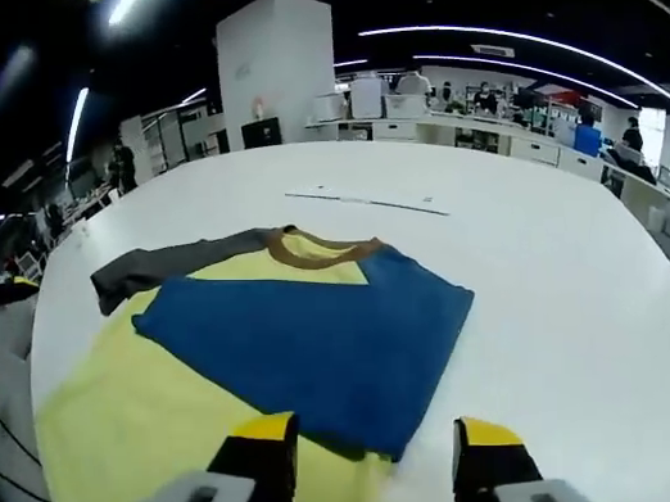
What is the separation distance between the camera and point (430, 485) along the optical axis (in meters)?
0.091

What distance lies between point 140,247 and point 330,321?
0.450 metres

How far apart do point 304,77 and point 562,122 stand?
265.0 cm

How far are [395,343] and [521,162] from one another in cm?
81.3

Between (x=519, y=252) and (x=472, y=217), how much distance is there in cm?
9.6

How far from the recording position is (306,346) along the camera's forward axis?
7.23 inches

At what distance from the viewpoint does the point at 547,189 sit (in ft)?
1.516

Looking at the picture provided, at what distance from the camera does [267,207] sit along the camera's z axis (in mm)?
462

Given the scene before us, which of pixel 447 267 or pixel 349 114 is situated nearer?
pixel 447 267

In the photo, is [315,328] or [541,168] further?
[541,168]

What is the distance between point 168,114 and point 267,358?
6.460 m

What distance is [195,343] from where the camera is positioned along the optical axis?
0.649 feet

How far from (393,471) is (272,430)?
7.3 cm

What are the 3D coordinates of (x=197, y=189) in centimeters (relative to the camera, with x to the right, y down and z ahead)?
(-41.7, -19.7, 73.2)

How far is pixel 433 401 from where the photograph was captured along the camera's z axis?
0.136 metres

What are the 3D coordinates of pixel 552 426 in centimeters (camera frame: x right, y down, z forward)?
(12.9, 10.2, 9.7)

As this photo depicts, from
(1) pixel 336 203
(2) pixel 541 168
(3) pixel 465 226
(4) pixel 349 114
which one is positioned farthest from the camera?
(4) pixel 349 114

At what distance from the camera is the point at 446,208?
374 mm

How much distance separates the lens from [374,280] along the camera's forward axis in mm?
239

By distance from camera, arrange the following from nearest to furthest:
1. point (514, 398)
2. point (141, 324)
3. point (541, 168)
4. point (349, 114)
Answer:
point (514, 398)
point (141, 324)
point (541, 168)
point (349, 114)

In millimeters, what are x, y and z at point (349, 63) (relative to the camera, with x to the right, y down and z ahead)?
(167, -4390, 5207)

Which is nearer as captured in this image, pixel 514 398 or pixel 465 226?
pixel 514 398

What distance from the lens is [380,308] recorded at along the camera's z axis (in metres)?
0.207
